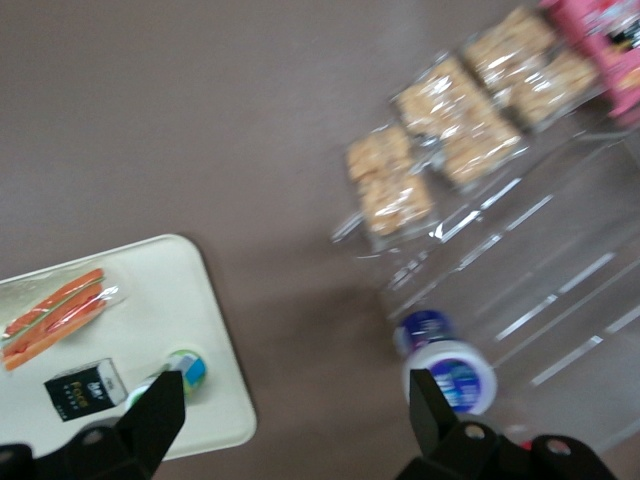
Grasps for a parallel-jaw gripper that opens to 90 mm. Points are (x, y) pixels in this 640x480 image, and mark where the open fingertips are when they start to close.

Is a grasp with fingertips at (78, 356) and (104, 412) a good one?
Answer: Yes

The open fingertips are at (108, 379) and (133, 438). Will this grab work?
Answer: No

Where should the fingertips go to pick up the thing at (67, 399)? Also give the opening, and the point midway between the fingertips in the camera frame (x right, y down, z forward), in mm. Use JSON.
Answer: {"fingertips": [[83, 352], [107, 413]], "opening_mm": 82, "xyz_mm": [-276, 173, 460]}

